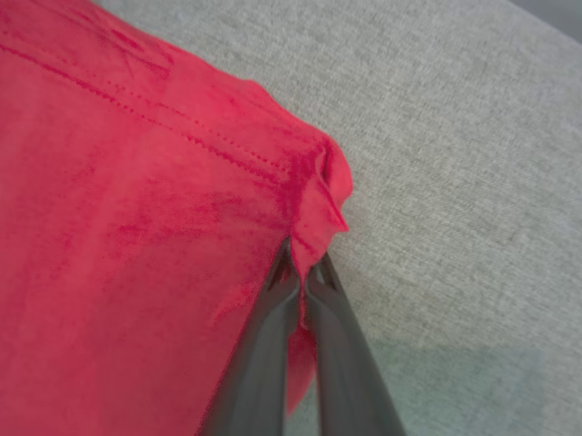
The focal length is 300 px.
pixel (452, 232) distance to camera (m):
0.095
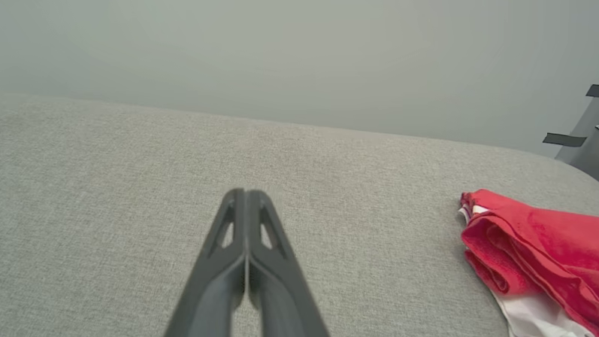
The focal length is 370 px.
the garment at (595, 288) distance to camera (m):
0.262
